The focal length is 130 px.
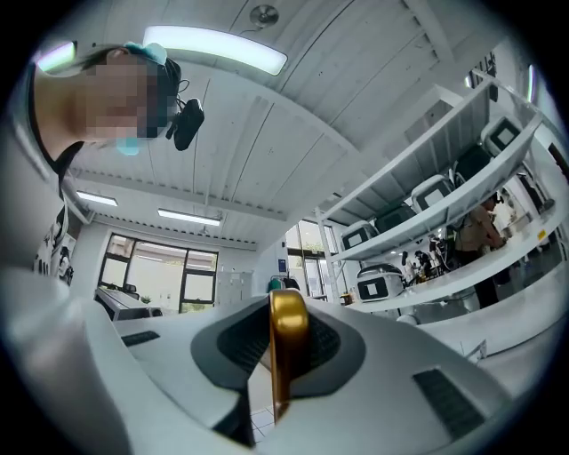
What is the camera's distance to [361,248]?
85.3cm

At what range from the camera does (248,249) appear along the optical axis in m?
3.786

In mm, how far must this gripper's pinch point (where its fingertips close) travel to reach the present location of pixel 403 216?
1049

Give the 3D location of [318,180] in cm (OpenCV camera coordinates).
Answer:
(57.2, -76.4, 210.1)

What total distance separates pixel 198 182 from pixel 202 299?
111.30 inches

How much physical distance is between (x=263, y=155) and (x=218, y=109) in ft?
2.548

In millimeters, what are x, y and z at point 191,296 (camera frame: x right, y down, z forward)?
(-2320, 1741, 2764)

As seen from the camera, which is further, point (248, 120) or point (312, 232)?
point (312, 232)

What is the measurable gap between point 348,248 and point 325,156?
1.347 meters

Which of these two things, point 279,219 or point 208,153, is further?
point 279,219

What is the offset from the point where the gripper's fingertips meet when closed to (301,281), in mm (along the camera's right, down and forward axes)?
(578, 1672, 3975)

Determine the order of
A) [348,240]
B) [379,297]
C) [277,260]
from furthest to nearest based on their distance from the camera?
[277,260], [348,240], [379,297]

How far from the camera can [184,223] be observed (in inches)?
107.97

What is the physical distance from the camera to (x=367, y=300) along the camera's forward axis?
80.8 cm

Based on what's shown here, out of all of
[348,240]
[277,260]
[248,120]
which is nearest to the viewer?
[348,240]

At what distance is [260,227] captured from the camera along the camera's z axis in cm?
322.5

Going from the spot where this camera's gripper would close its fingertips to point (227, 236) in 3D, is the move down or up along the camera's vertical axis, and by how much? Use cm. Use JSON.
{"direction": "down", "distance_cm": 20.8}

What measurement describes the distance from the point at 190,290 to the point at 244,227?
7.133 ft

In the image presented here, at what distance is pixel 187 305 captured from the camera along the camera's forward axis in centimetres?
262.0

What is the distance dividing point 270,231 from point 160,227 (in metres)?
2.928

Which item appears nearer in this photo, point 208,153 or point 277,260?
point 208,153

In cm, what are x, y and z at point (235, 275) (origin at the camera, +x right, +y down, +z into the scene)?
(-116.8, 116.9, 300.9)

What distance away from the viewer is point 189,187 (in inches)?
74.50

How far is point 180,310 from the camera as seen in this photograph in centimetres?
248.0

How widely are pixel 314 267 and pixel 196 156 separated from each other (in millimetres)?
4472

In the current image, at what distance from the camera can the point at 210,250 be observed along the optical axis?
3.444m

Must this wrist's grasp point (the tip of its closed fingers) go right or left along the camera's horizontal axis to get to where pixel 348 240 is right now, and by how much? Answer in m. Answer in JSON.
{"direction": "right", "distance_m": 0.559}
